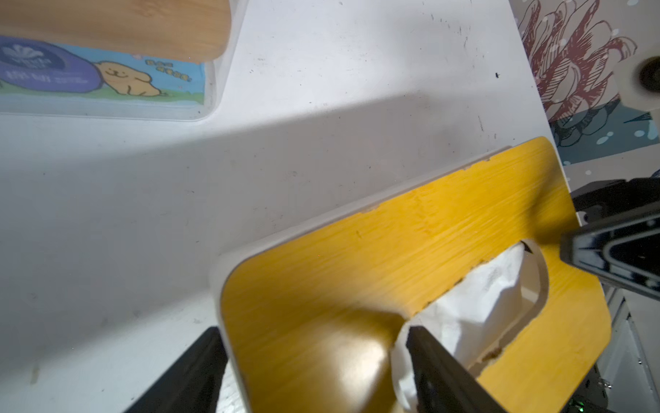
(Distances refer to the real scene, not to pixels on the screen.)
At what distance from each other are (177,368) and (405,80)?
301mm

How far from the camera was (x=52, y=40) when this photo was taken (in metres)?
0.085

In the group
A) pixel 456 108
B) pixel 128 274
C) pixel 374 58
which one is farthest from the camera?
pixel 456 108

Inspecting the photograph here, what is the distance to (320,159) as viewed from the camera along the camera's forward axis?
20.7cm

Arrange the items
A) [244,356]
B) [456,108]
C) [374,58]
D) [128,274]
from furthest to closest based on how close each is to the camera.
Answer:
[456,108]
[374,58]
[128,274]
[244,356]

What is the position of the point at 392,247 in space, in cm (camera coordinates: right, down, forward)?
(2.5, 1.5, 10.2)

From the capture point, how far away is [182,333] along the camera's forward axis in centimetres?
14.4

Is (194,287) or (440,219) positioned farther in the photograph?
(194,287)

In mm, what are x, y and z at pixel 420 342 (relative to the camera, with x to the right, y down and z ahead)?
(30, 43, 86)

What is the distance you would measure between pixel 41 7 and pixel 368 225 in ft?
0.454

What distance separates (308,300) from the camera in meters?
0.084

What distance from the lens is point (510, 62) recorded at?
1.363ft

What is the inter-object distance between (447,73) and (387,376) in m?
0.341

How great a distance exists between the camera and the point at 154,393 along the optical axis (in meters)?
0.063

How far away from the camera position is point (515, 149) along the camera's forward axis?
14.6cm

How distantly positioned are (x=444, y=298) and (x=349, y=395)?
0.194 feet

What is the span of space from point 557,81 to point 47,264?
0.736m

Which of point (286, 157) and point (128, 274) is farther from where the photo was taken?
point (286, 157)

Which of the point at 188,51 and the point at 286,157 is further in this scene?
the point at 286,157

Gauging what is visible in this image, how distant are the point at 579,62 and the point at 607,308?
502 millimetres

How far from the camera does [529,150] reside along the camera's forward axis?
152 millimetres

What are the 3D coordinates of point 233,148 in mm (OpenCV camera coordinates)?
(-70, -39, 171)

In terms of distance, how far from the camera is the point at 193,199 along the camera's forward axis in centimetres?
15.5
